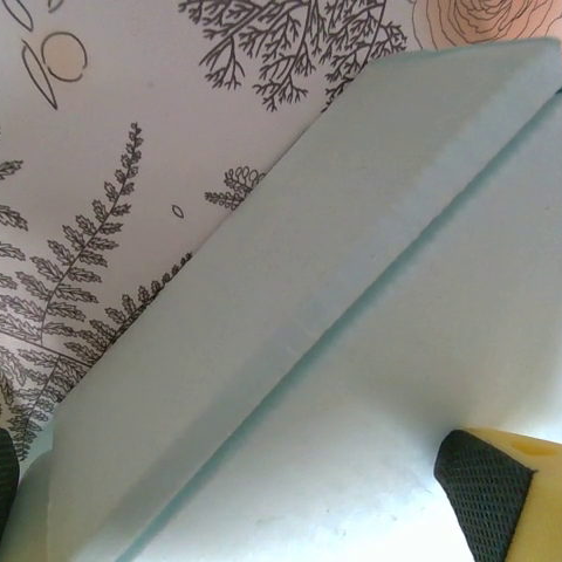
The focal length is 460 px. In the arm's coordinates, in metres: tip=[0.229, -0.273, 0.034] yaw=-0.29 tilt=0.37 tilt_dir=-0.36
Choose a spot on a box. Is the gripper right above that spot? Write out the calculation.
Box: at (310, 353)
Where the gripper would land: (229, 448)
Gap right in the image ≈ 0.006 m
Gap up in the image ≈ 0.034 m
Image right, in the arm's axes = (cos(yaw), sin(yaw)) = (cos(-0.29), sin(-0.29)) = (0.958, -0.286)
Image up, in the arm's axes = (-sin(yaw), cos(yaw)) = (0.286, 0.958)
Move = gap right × image right + gap up × image up = 0.006 × (0.958, -0.286) + 0.034 × (0.286, 0.958) = (0.015, 0.031) m
Target = tip + move = (0.229, -0.273) + (0.015, 0.031) = (0.244, -0.242) m
Length of the move = √(0.015² + 0.031²) = 0.034 m
Lined up (within 0.02 m)? 0.034 ≥ 0.02, so no
